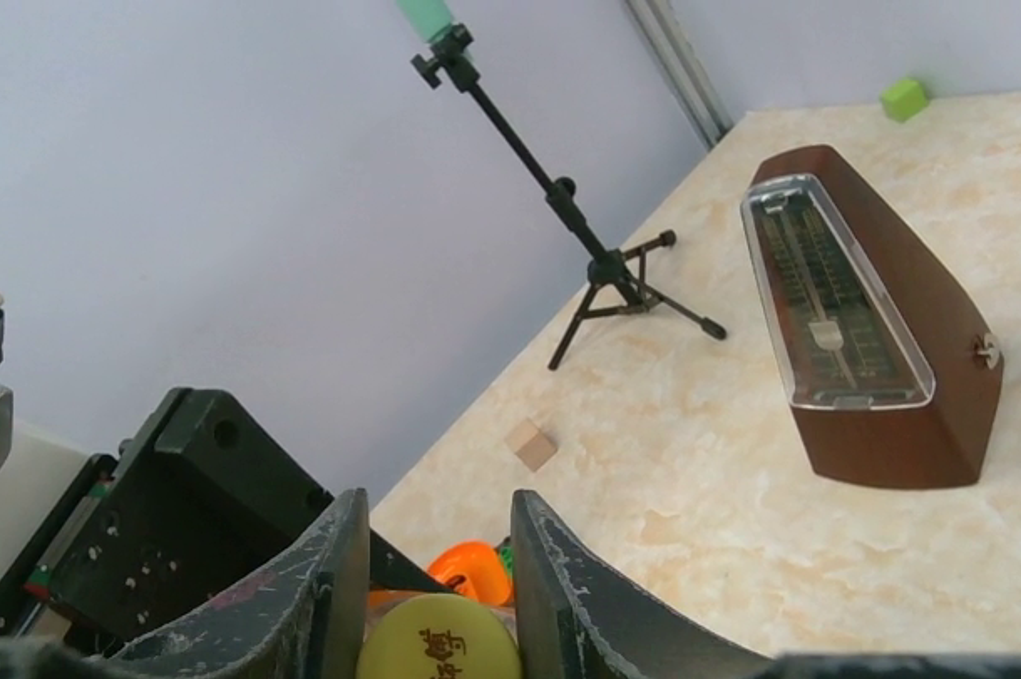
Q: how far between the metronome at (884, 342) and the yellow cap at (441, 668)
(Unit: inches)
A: approx 13.6 inches
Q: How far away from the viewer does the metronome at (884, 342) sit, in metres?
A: Maybe 0.371 metres.
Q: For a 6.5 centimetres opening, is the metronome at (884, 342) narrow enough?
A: Nope.
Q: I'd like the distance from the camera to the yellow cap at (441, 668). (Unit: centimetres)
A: Looks like 11.6 centimetres.
